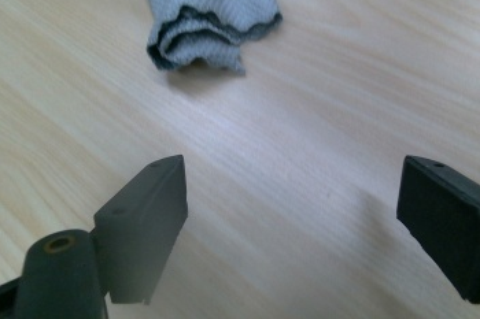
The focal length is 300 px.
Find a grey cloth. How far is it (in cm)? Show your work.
Pixel: (207, 21)
Endpoints: (151, 31), (268, 31)
Span in pixels = 268 − 151 = 117 px
Actual span ≈ 5.7 cm
Distance from the camera = focal length × actual span ÷ span in pixels = 300 × 5.7 ÷ 117 = 14.6 cm
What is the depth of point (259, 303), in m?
0.110
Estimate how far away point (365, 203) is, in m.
0.120
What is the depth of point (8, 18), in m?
0.171
